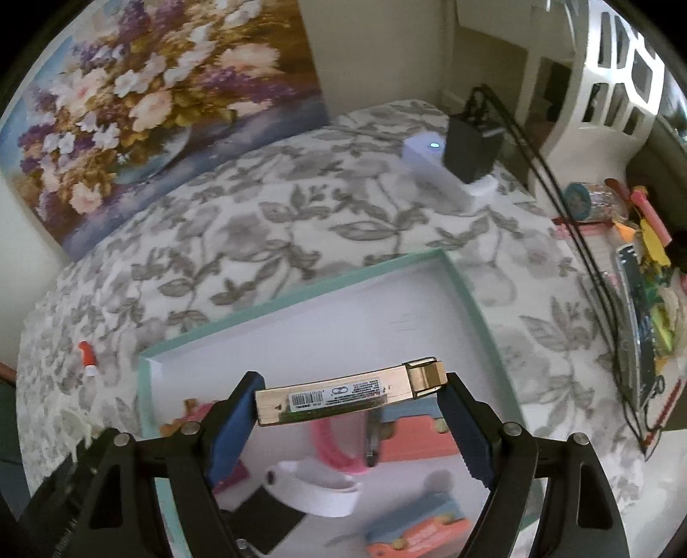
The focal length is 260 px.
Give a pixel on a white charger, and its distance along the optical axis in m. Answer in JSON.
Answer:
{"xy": [442, 172], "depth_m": 0.241}

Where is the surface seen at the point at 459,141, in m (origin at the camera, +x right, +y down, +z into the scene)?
(0.103, -0.150, 0.196)

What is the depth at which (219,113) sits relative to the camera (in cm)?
27.4

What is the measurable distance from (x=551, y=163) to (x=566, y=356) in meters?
0.23

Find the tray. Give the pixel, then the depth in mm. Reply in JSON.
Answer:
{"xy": [315, 326], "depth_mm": 214}

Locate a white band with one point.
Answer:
(313,493)

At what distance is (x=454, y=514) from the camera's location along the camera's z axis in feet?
0.41

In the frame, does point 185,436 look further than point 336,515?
No

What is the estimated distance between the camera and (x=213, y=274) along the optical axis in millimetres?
252

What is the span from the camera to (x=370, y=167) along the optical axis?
0.29 metres

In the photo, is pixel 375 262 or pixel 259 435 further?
pixel 375 262

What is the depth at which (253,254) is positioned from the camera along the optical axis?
25.5 cm

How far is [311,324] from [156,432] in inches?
7.22

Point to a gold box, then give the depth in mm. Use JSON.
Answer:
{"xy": [347, 394], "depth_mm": 97}

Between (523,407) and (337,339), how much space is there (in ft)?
0.54

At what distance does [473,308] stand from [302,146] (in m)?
0.31

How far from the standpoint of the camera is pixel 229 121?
0.29 m

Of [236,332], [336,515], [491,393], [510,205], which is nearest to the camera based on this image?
[336,515]

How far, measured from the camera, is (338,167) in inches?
11.61

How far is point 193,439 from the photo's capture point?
60 mm

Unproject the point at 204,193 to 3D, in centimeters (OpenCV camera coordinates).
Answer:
(-20.6, -15.6, 31.5)
